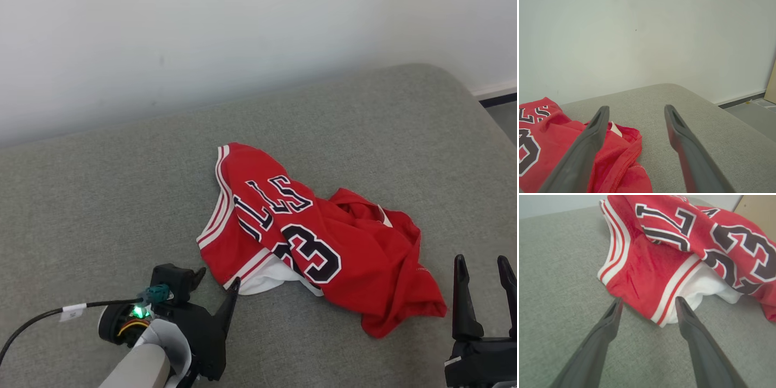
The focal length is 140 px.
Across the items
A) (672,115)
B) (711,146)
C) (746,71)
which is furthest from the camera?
(746,71)

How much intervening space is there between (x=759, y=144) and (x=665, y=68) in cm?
54.0

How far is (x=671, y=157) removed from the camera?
0.772 feet

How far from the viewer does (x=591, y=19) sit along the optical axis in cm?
55.9

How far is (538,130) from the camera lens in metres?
0.185

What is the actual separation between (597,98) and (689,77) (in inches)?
20.77

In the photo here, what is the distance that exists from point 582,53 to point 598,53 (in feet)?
0.212

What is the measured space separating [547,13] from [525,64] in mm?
215

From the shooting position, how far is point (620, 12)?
0.584 metres

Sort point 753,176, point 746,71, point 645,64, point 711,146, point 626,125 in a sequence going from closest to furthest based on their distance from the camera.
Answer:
point 753,176
point 711,146
point 626,125
point 645,64
point 746,71

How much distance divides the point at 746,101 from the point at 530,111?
1189 mm

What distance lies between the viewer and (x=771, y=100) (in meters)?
0.976

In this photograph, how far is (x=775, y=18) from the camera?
839 millimetres

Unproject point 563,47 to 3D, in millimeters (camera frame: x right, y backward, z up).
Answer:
(-338, -559, 197)

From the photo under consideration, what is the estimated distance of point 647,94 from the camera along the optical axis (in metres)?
0.466

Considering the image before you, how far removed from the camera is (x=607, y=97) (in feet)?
1.542

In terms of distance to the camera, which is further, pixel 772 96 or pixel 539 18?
pixel 772 96

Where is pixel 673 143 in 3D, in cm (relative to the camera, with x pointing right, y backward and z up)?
(1.7, -8.7, -3.0)

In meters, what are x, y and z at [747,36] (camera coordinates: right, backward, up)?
(0.572, -0.818, 0.343)

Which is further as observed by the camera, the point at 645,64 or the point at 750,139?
the point at 645,64

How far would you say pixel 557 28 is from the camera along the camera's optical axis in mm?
531

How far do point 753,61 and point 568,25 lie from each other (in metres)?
1.046

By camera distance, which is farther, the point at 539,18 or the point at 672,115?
the point at 539,18
